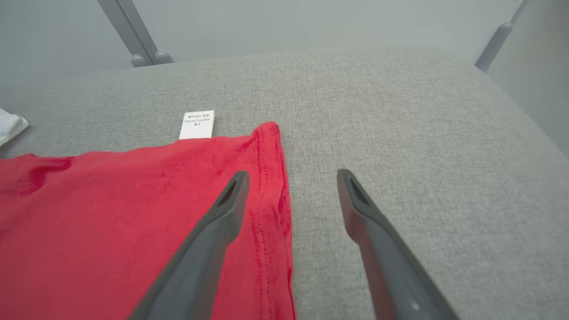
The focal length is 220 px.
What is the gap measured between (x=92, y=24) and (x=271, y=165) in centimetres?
65.6

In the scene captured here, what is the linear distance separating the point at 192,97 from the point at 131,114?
61mm

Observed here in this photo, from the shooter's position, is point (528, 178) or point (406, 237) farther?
point (528, 178)

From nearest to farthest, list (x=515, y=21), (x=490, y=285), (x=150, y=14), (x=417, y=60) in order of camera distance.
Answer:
(x=490, y=285), (x=417, y=60), (x=150, y=14), (x=515, y=21)

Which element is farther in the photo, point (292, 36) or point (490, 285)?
point (292, 36)

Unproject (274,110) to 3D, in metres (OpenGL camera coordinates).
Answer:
(-0.009, 0.047, -0.210)

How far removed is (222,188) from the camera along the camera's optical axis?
0.511 ft

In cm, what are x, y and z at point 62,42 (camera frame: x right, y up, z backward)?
(-56.7, 29.7, -52.6)

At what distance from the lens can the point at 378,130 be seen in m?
0.190

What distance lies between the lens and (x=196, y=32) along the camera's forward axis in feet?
1.777

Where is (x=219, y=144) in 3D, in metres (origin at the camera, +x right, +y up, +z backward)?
(-0.051, 0.011, -0.171)

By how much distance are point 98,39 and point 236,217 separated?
2.342 ft

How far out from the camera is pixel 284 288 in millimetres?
116

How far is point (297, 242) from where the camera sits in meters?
0.137

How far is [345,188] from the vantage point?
3.64 inches

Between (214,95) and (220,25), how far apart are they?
1.344ft

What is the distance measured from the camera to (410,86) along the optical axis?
0.750 ft

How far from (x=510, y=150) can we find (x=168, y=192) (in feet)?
0.902

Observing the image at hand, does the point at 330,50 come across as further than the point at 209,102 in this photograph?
Yes

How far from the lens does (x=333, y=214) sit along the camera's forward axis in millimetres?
146

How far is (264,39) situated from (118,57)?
15.69 inches

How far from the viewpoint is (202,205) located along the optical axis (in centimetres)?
14.8

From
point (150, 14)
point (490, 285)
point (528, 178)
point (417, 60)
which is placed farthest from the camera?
point (150, 14)
